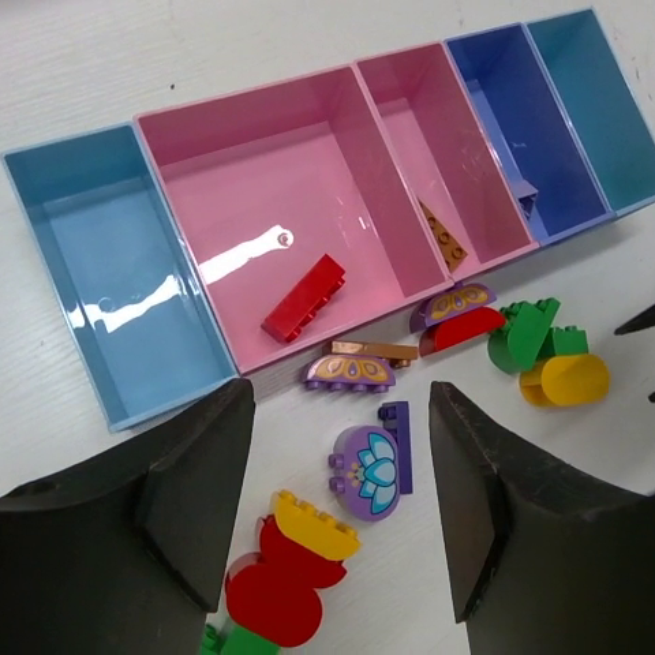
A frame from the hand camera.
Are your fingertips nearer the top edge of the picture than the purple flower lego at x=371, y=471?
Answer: yes
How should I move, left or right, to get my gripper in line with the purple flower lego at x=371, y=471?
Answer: right
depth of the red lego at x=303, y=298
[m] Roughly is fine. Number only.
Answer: 0.37
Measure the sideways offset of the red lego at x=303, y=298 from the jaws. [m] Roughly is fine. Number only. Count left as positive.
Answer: 0.03
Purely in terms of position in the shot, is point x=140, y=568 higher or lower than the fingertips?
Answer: lower
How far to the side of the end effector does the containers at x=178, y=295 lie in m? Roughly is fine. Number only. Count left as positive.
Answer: 0.12
